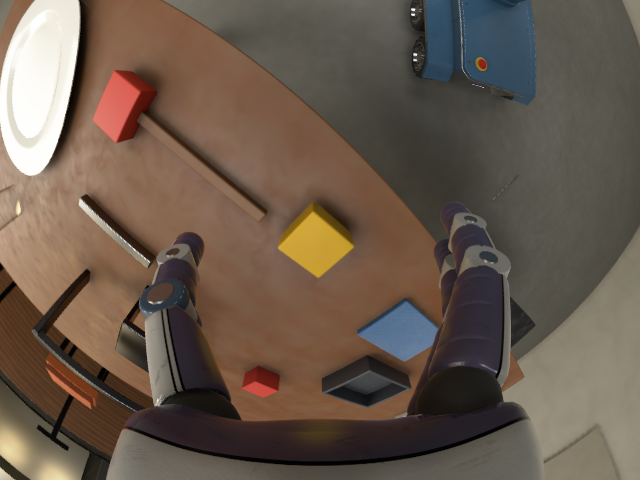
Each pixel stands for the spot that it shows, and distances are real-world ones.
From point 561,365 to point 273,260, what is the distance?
3.178 metres

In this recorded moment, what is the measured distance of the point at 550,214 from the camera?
1.055 metres

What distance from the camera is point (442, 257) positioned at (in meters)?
0.119

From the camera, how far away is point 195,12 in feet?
1.947

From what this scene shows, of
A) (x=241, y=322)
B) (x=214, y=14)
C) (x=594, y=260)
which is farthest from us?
(x=594, y=260)

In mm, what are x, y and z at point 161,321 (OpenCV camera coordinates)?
(-50, 26, 63)

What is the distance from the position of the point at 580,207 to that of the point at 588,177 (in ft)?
0.752

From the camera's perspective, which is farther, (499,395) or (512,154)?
(512,154)

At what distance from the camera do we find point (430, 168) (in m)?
0.956

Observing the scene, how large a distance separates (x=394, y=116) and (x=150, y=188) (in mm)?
909

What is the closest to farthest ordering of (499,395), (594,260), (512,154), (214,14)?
1. (499,395)
2. (214,14)
3. (512,154)
4. (594,260)

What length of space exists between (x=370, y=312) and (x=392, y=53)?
0.941m

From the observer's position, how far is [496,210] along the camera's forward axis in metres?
1.050

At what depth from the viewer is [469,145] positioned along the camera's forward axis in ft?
2.938

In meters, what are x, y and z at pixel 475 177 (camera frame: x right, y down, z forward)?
(0.733, -0.294, 0.968)

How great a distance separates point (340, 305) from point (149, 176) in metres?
0.256

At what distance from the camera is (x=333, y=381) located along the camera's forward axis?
1.132ft

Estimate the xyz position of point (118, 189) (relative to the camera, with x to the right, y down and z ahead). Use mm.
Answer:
(-224, -56, 203)

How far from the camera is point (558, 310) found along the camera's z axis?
5.121ft

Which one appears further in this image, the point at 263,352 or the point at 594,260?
the point at 594,260

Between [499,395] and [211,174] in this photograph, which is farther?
[211,174]

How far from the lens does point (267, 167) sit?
20.2 centimetres

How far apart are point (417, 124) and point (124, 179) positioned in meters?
0.987
